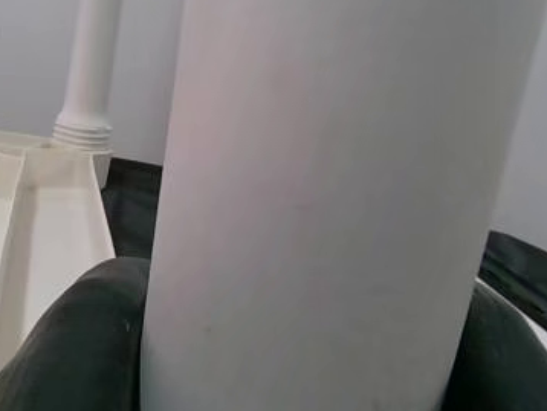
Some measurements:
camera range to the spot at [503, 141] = 65 millimeters.
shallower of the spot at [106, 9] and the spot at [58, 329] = The spot at [58, 329].
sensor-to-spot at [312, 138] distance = 57 millimeters.
